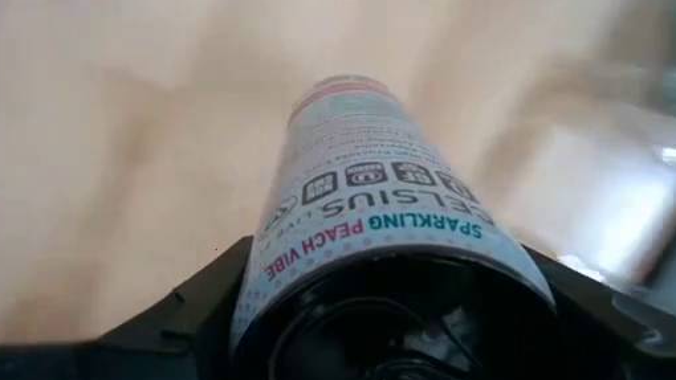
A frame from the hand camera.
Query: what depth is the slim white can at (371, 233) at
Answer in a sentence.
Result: The slim white can at (371, 233) has a depth from the camera of 6.7 centimetres.
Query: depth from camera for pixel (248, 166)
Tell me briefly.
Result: The depth at pixel (248, 166) is 29.4 centimetres.
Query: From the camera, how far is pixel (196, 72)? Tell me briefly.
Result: The depth at pixel (196, 72) is 26.3 centimetres.
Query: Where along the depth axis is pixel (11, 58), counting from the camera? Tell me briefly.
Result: Pixel (11, 58) sits 23.3 centimetres from the camera.
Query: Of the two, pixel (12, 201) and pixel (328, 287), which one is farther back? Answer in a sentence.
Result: As for pixel (12, 201) and pixel (328, 287), the farther away is pixel (12, 201).
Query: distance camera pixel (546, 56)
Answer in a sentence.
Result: Relative to the camera, pixel (546, 56) sits at a depth of 33.6 centimetres.
